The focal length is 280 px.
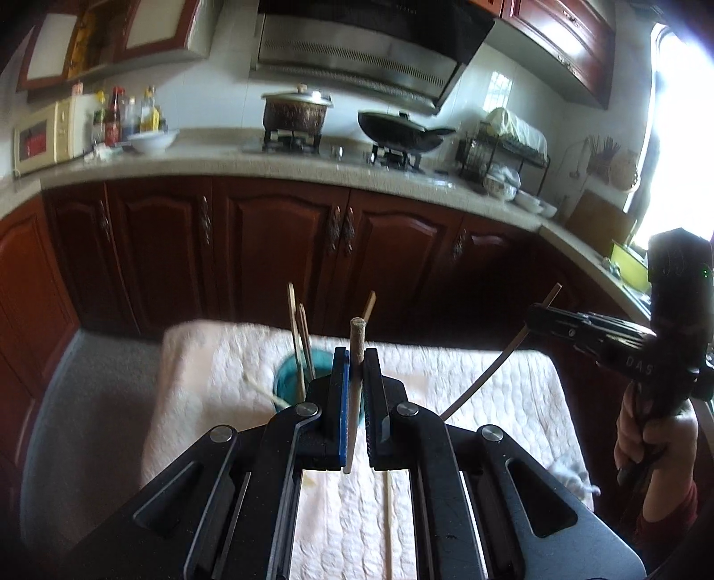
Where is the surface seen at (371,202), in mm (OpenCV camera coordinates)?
(52, -261, 774)

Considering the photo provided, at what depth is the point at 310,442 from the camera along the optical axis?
0.07 metres

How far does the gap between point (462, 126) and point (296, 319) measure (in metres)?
1.35

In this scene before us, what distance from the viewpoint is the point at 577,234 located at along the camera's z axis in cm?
110.9

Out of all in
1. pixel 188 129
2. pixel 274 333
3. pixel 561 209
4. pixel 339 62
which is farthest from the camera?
pixel 561 209

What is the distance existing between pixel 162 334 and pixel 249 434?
1163 millimetres

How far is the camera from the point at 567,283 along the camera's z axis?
779mm

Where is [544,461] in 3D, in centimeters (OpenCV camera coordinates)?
(38.4, 34.2, 37.1)

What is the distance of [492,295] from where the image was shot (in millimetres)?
1104

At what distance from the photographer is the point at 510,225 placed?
2.928ft

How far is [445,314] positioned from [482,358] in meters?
0.60

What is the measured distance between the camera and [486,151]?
1085 mm

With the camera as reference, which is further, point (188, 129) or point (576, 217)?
point (576, 217)

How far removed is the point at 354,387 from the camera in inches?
4.54

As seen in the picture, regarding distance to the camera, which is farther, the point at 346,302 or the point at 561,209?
the point at 561,209

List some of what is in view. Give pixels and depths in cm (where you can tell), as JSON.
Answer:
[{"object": "white quilted cloth", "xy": [468, 379]}, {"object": "teal cup", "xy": [290, 379], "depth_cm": 34.2}, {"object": "loose chopstick", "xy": [388, 513], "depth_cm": 29.5}, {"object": "single chopstick", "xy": [355, 357], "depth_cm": 11.8}]

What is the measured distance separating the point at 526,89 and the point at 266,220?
153.0 cm

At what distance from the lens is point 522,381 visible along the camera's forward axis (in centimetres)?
51.6
